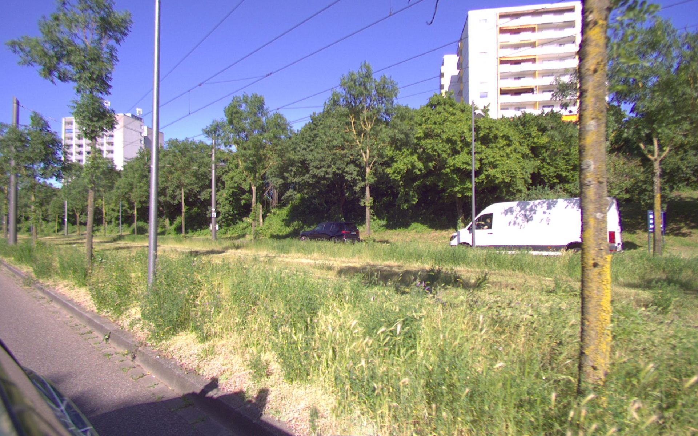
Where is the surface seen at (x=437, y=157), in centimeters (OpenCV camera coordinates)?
(789, -489, 3057)

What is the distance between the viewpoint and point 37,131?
50.8 feet

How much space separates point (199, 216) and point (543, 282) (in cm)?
6000

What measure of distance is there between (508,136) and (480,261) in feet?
69.0

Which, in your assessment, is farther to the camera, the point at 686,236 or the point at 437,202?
the point at 437,202

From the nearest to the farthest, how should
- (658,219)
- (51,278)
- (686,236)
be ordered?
1. (51,278)
2. (658,219)
3. (686,236)

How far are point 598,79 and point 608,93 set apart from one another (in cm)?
9

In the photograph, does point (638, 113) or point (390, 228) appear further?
point (390, 228)

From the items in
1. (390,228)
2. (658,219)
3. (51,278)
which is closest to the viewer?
(51,278)

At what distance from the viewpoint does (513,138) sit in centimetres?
2668

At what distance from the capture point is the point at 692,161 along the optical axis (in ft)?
61.4

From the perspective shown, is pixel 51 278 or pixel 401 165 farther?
pixel 401 165

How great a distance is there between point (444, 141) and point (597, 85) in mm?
23331

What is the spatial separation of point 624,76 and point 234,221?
47.7 meters

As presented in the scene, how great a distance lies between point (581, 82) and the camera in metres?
2.07

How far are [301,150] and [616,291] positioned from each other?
27.4m

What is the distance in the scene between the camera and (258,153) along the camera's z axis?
24750 mm

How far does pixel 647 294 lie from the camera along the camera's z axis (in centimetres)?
598

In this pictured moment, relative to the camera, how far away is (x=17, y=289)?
28.3 feet

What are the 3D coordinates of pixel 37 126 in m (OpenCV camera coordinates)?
(-13.13, -3.77, 15.54)

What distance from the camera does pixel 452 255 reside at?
434 inches

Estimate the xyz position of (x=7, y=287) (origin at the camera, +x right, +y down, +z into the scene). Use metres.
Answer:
(-8.02, 1.65, 8.64)

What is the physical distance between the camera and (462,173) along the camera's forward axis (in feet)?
93.6
